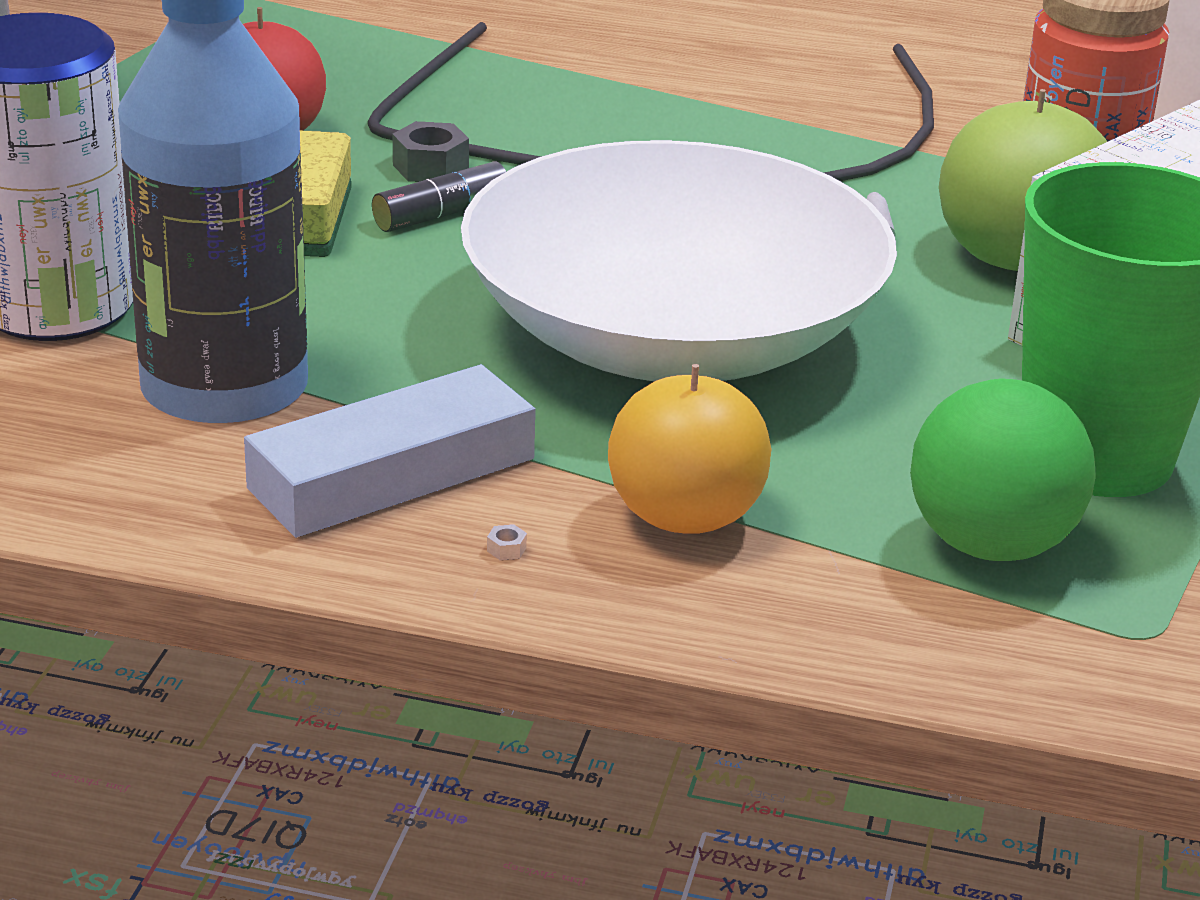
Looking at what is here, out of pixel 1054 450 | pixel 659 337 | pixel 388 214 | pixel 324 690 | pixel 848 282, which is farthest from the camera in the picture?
pixel 324 690

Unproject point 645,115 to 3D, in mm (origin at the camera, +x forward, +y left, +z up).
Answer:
(1179, -23, 171)

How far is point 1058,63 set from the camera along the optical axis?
3.517ft

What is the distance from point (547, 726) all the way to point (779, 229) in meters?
0.777

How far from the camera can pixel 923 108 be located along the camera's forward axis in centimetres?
118.9

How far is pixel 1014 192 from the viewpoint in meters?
1.004

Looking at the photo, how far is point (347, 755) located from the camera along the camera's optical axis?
66.69 inches

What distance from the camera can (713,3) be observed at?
4.316ft

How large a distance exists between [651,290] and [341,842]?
72.3 cm

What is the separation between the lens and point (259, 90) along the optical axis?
0.860 metres

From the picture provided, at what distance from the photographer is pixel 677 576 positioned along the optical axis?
0.840 metres

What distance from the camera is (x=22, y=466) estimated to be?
0.885 m

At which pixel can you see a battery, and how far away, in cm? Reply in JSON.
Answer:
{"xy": [432, 197], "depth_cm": 105.9}

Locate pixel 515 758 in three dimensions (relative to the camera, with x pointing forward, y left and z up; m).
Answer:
(1.698, 0.062, -0.227)

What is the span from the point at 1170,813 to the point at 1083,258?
202mm

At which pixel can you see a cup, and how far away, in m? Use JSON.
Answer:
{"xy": [1116, 311], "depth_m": 0.841}

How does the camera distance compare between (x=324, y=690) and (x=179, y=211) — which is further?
(x=324, y=690)

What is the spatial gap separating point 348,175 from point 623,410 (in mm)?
287

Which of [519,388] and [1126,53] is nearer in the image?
[519,388]
